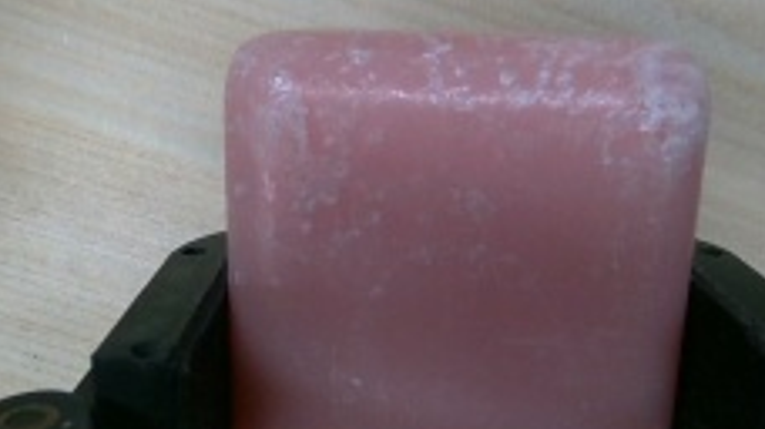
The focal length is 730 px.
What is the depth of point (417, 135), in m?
0.07
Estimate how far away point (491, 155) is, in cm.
7.2
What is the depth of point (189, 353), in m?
0.07
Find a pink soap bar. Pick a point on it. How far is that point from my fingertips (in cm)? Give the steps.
Where the fingertips would meet: at (439, 279), depth ≈ 11.2 cm
Pink soap bar: at (464, 175), depth ≈ 7.3 cm
Forward = object depth - fingertip depth = 7.3 - 11.2 = -3.9 cm
Right of the fingertips ≈ -0.1 cm
Down from the fingertips ≈ -1.3 cm
Straight-line distance = √(forward² + right² + down²) = √((-3.9)² + (-0.1)² + (-1.3)²) = 4.1 cm
